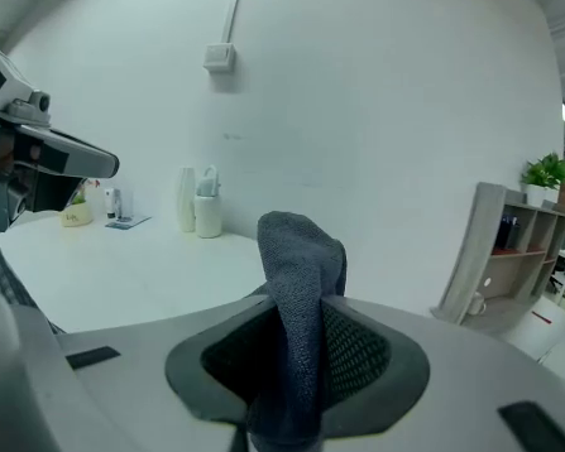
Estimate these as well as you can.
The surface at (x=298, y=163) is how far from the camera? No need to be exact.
Approximately 588 millimeters.
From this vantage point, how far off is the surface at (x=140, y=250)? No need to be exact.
469 millimeters.
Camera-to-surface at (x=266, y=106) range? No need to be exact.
The camera is 538 millimeters from the surface at (x=266, y=106).
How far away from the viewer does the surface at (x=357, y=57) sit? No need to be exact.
450 millimeters or so.
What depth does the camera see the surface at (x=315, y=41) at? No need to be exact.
Roughly 447 millimeters.
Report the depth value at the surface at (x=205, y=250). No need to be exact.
The depth is 519 millimeters.
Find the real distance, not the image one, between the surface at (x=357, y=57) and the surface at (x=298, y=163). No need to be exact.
Around 414 millimeters, point to point.
